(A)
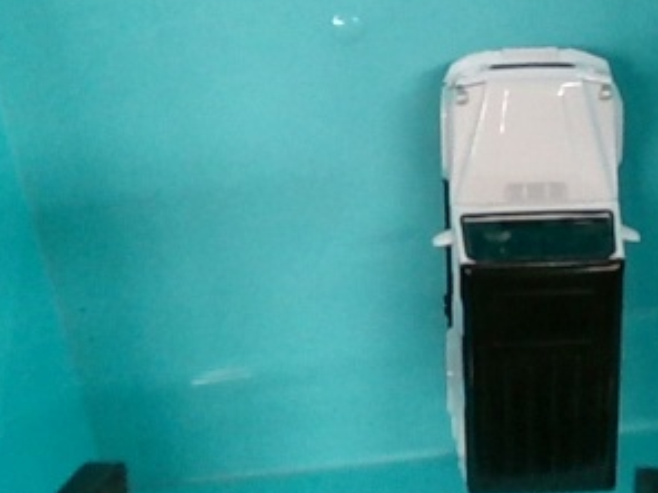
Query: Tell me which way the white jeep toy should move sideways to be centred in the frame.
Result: Left.
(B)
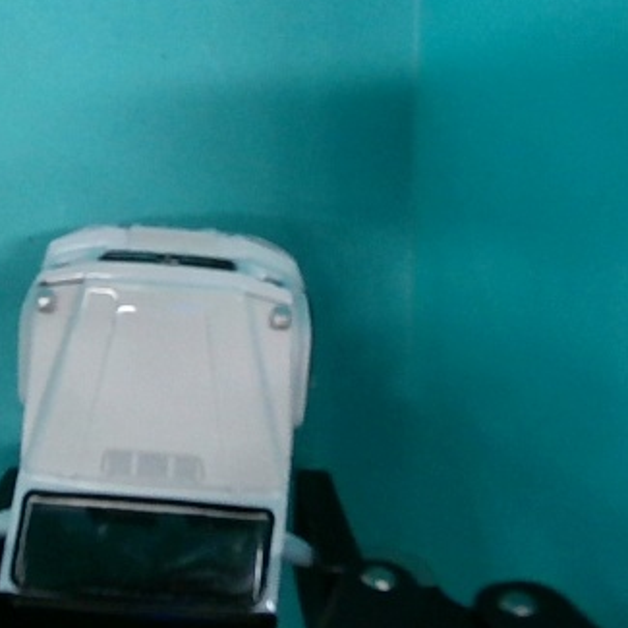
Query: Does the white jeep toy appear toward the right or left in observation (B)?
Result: Left.
